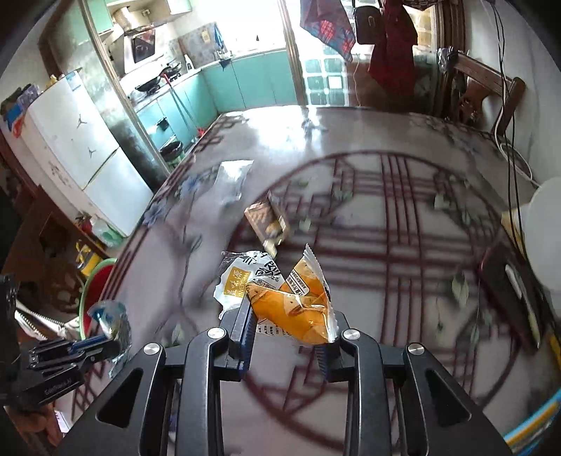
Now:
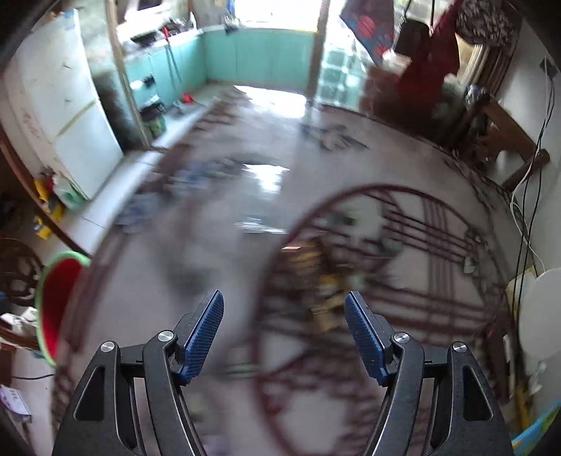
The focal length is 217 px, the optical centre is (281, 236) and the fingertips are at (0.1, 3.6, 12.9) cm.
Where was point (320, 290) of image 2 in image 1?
[269, 233]
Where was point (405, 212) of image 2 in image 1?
[359, 168]
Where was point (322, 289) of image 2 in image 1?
[270, 233]
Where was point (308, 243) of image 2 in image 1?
[261, 203]
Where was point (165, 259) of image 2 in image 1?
[171, 237]
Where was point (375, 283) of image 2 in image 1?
[322, 225]
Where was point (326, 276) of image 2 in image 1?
[273, 224]
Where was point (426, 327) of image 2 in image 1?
[385, 258]
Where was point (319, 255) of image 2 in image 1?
[268, 210]
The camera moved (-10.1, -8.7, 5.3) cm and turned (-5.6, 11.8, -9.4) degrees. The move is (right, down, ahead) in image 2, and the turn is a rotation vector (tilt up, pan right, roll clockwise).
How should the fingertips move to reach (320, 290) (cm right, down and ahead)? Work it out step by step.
In image 1: (269, 233)
Lens distortion: small
With the camera's turn undone = (269, 233) rotated by (5.6, -11.8, 9.4) degrees = (225, 205)
Disparity in x = 225 - 320 = -95 px
Pixels from centre = 225 - 281 = -56 px
Depth = (focal length · move right - pixels from centre · move ahead) / disparity = (217 · (-10.1) - (-56) · 5.3) / (-95) = (-2191.7 - (-296.8)) / (-95) = -1894.9 / (-95) = 19.9 cm
Right of the camera ≈ 3.8 cm
Down from the camera ≈ 5.1 cm
Offset = (right, down, depth) - fingertips = (3.8, 5.1, 19.9) - (0.1, 3.6, 12.9) = (3.7, 1.5, 7.0) cm
Would the fingertips close on that exact spot? no
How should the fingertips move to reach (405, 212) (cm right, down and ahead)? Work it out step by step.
In image 1: (359, 168)
Lens distortion: too large to triangulate
Depth by eye ≈ 27.2 cm
Right of the camera ≈ 17.9 cm
Down from the camera ≈ -3.5 cm
Offset = (right, down, depth) - fingertips = (17.9, -3.5, 27.2) - (0.1, 3.6, 12.9) = (17.8, -7.1, 14.3) cm
Would the fingertips close on that exact spot? no
